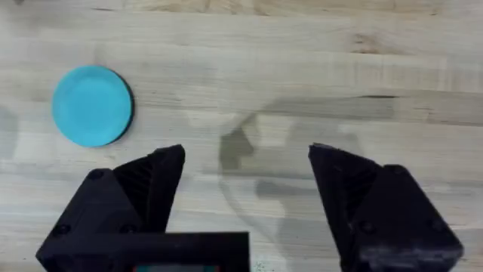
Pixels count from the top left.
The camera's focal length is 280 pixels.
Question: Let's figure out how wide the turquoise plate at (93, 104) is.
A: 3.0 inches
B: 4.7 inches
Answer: B

